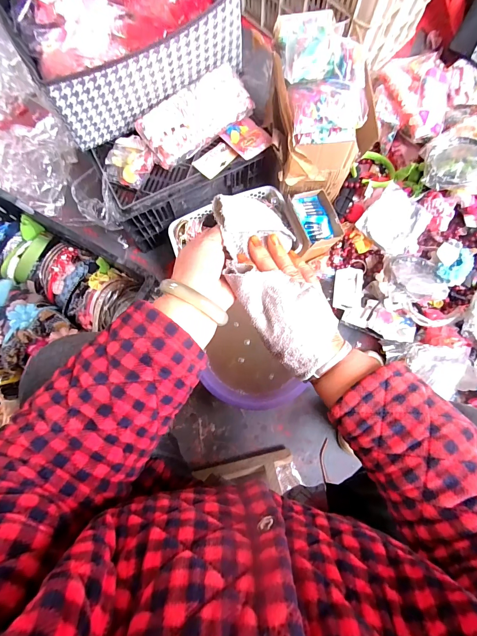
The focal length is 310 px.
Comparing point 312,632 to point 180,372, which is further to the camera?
point 180,372

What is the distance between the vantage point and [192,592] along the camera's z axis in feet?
0.544

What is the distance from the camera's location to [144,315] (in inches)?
10.69

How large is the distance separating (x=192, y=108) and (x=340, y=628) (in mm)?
747

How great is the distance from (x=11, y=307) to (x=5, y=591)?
0.610m

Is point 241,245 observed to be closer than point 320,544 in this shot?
No

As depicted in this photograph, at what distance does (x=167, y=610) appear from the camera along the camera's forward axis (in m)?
0.157

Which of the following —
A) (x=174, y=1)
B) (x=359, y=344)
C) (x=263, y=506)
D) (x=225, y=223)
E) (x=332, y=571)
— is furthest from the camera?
(x=359, y=344)

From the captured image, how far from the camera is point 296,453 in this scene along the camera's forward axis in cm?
75.2

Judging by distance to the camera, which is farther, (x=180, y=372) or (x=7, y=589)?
(x=180, y=372)

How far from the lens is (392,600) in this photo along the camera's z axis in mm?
188

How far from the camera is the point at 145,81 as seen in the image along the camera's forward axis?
1.879 ft

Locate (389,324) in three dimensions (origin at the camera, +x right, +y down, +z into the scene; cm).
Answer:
(36.3, 1.5, 73.6)

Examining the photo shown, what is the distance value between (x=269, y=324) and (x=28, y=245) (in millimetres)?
616

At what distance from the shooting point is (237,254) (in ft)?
1.071

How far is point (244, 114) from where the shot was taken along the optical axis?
25.89 inches

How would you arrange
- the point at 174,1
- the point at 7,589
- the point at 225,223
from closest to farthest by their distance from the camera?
1. the point at 7,589
2. the point at 225,223
3. the point at 174,1

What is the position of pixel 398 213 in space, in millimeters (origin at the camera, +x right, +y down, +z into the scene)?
(419, -273, 799)

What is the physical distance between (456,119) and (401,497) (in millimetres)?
1023

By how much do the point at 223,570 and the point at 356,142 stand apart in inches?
27.64

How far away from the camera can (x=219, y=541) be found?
20.3 centimetres

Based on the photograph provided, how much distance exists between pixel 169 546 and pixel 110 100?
0.702 metres

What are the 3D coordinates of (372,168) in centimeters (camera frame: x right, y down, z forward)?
(38.6, -43.0, 88.0)
